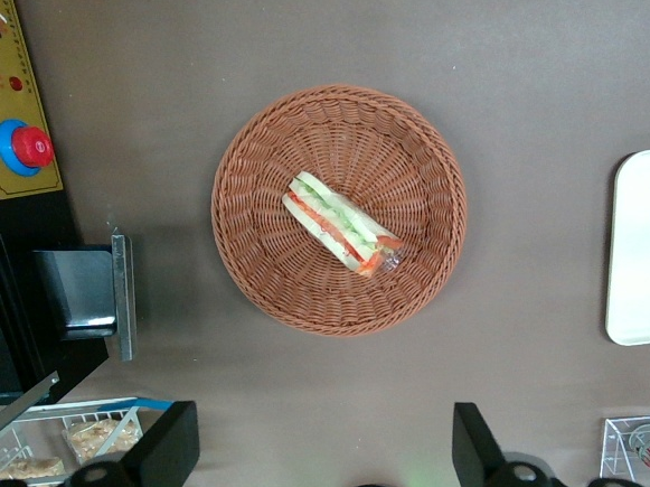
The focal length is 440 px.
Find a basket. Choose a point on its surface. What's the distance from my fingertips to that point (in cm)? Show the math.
Where the fingertips would meet: at (328, 409), depth ≈ 16.3 cm
Basket: at (265, 142), depth ≈ 49.6 cm
Forward = object depth - fingertip depth = 49.6 - 16.3 = 33.3 cm
Right of the fingertips ≈ -9.7 cm
Down from the fingertips ≈ -19.8 cm
Straight-line distance = √(forward² + right² + down²) = √(33.3² + (-9.7)² + (-19.8)²) = 39.9 cm
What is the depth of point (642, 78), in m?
0.50
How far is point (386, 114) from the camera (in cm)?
46.8
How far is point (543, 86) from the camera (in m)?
0.50
